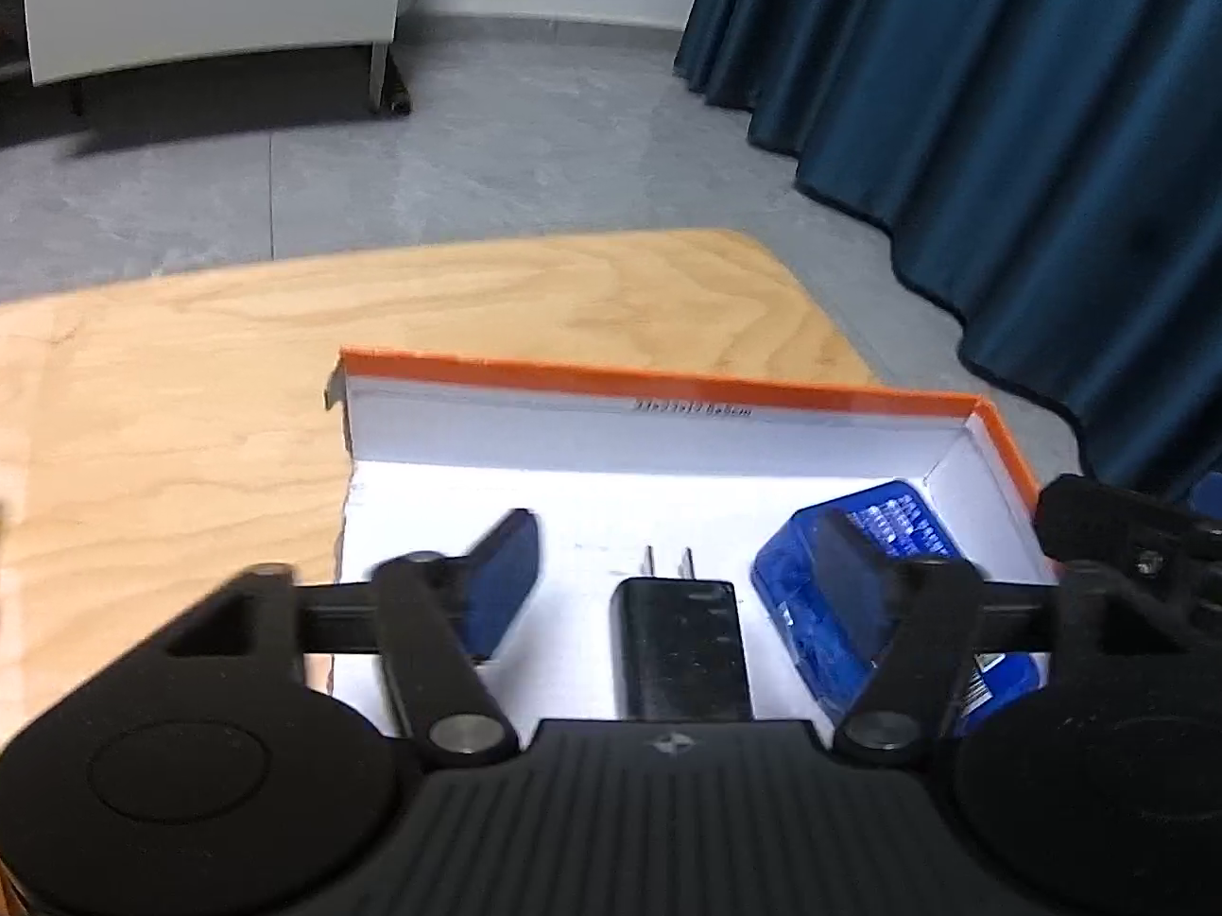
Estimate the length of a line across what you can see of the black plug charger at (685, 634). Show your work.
True size: about 3.5 cm
Edges: (613, 640), (740, 631)
Size in the image = sqrt((740 - 613)^2 + (640 - 631)^2) = 127 px
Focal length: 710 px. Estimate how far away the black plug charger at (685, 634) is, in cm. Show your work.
Depth = focal length * true size / size in the image = 710 * 3.5 / 127 = 19.6 cm
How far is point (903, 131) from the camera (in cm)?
117.3
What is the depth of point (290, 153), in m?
0.975
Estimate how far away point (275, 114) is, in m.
1.039
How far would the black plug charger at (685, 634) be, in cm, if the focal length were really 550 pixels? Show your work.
Depth = focal length * true size / size in the image = 550 * 3.5 / 127 = 15.2 cm
